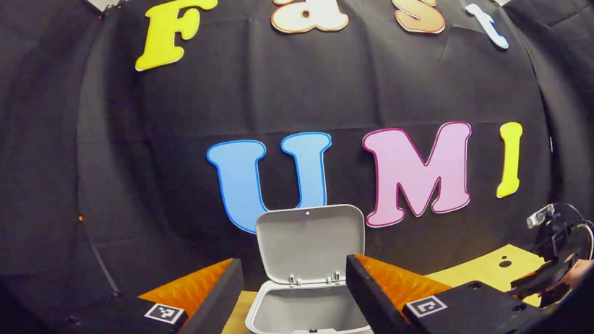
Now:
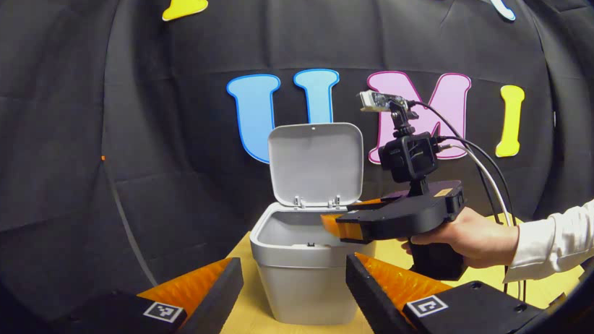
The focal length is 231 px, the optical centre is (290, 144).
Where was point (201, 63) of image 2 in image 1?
[178, 123]
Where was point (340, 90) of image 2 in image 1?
[333, 154]
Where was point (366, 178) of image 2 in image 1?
[364, 242]
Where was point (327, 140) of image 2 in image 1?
[323, 223]
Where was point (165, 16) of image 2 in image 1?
[138, 66]
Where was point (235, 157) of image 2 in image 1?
[220, 228]
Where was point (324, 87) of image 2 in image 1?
[315, 153]
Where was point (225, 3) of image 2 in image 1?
[203, 52]
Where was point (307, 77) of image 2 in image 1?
[296, 142]
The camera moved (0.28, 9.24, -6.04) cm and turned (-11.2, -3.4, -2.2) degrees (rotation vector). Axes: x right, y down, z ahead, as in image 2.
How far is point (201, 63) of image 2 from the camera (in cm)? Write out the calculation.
In image 1: (178, 123)
Lens distortion: too large to triangulate
Depth ≈ 64.8 cm
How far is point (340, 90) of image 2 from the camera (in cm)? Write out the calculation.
In image 1: (333, 154)
Lens distortion: too large to triangulate
Depth ≈ 65.1 cm
